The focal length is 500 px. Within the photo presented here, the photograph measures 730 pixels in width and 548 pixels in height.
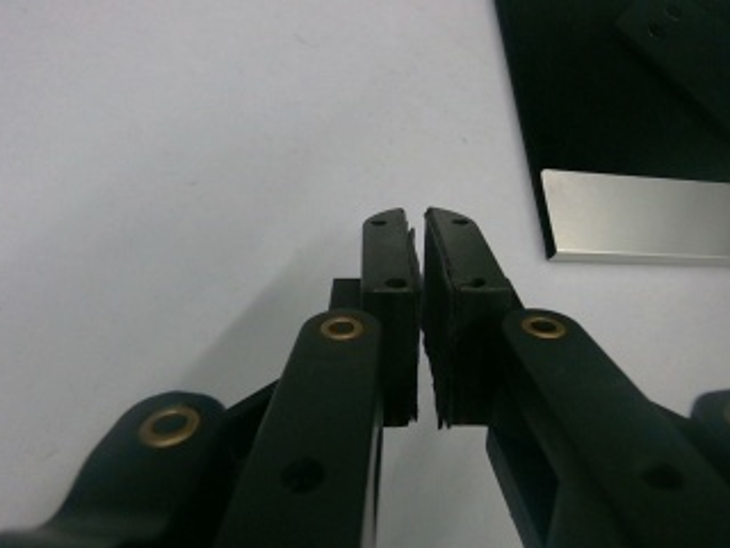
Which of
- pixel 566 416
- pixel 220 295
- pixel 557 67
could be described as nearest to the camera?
pixel 566 416

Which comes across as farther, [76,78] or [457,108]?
[457,108]

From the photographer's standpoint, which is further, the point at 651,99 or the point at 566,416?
the point at 651,99

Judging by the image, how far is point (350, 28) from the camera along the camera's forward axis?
16.9cm

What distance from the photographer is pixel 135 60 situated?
0.149 meters

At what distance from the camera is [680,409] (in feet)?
0.448

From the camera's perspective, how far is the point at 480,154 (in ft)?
0.521

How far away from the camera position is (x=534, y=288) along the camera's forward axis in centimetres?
14.3

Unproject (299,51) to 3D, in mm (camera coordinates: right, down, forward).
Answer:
(-21, -72, 161)

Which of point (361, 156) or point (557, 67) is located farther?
point (557, 67)

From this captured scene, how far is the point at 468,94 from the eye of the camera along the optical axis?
0.551 ft

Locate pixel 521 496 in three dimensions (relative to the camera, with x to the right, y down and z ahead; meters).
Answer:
(0.022, 0.032, 0.069)

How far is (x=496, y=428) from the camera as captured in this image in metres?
0.081

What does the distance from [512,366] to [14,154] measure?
0.134 meters

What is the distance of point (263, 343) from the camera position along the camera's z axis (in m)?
0.123

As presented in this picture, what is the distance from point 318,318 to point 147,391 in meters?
0.058

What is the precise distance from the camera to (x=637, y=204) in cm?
16.0

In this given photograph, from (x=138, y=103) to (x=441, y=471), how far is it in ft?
0.424

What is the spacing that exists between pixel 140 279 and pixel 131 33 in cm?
8.1

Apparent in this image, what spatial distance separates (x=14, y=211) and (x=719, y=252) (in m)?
0.207

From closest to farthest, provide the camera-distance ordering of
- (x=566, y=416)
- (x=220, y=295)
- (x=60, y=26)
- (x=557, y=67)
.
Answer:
(x=566, y=416) < (x=220, y=295) < (x=60, y=26) < (x=557, y=67)

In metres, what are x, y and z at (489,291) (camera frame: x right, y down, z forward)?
(0.020, 0.003, 0.080)

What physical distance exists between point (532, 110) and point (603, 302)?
0.226 ft
